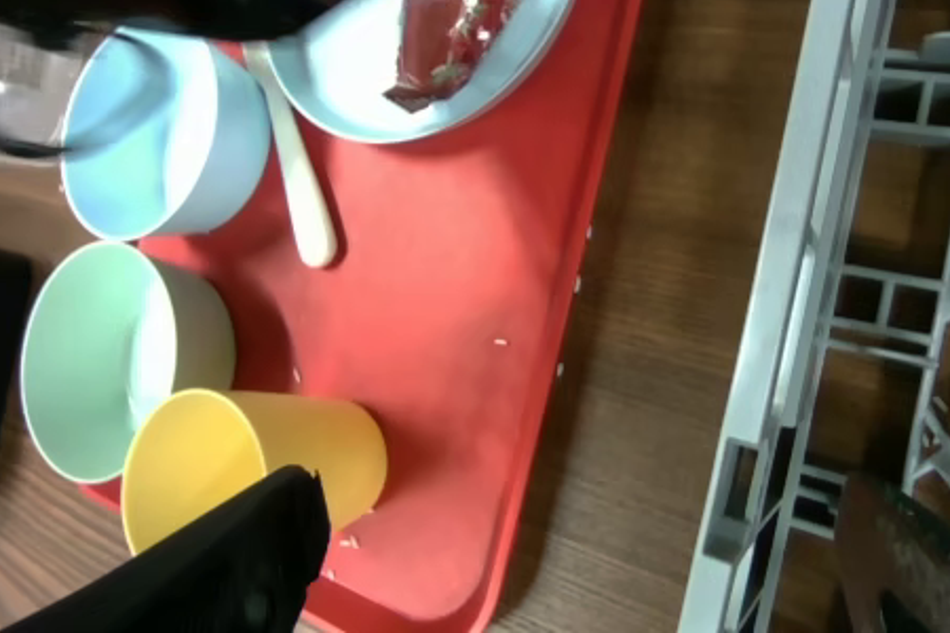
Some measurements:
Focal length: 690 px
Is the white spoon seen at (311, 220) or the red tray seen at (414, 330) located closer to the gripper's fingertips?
red tray
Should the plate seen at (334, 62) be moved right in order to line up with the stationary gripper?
Yep.
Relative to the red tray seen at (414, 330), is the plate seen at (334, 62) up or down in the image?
up
